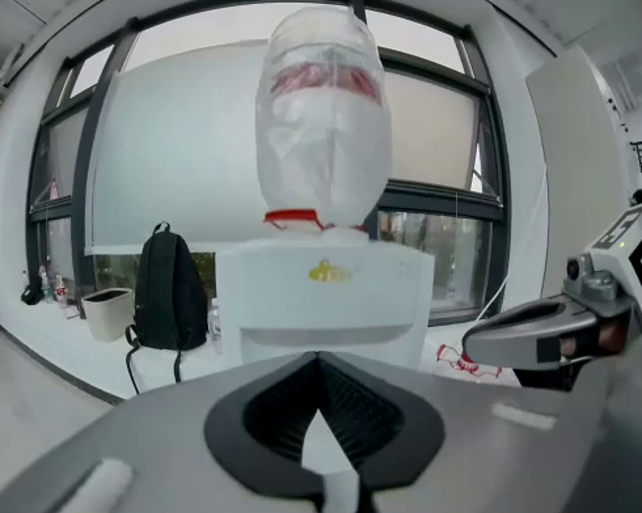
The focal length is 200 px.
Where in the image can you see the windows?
[186,135]

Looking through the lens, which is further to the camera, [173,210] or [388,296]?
[173,210]

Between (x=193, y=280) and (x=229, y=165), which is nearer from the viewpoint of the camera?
(x=193, y=280)

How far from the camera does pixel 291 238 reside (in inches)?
11.02

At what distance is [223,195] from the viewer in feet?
2.900

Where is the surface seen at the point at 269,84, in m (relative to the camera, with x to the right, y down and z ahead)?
(-0.089, -0.301, 0.274)

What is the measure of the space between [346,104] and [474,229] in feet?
4.386

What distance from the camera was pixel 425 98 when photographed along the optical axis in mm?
936

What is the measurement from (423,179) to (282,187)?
3.582ft

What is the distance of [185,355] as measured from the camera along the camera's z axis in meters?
0.642

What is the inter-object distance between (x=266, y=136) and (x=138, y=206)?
1.084 m

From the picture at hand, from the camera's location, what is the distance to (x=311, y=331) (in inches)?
9.96

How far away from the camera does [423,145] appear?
1013mm

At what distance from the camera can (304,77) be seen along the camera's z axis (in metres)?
0.242

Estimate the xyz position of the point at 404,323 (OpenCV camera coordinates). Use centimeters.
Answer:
(11.9, 9.7, 26.2)

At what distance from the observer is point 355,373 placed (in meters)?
0.074

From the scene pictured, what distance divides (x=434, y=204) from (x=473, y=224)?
0.494 metres

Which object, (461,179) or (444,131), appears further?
(461,179)
